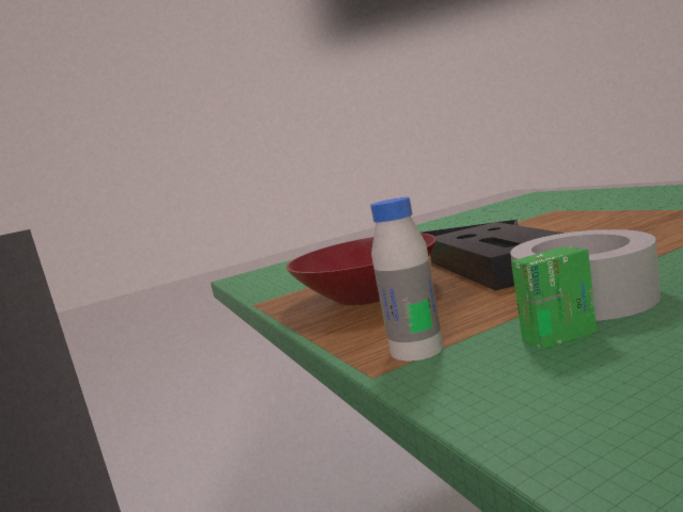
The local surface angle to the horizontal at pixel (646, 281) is 90°.
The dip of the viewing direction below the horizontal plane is 10°.
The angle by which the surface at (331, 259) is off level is 51°.
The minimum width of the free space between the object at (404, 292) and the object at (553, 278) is 5.9 cm.
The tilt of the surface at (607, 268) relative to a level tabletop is 90°.
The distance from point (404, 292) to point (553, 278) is 10.3 cm.
